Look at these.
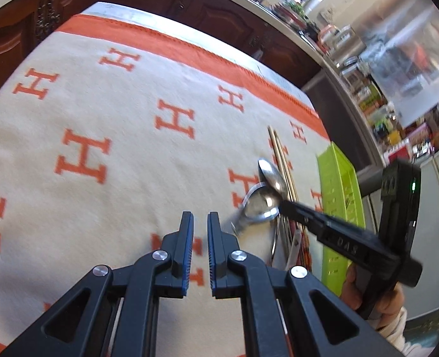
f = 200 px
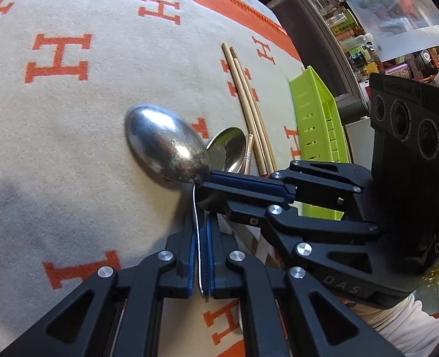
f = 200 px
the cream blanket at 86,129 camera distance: 0.090 m
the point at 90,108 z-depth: 0.092 m
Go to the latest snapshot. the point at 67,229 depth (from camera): 0.077 m
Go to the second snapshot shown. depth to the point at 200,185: 0.111 m
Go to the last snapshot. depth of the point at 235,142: 0.151 m
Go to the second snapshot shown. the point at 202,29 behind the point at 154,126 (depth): 0.063 m
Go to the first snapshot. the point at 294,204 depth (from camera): 0.205 m
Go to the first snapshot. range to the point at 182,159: 0.192 m
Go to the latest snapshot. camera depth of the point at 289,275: 0.066 m
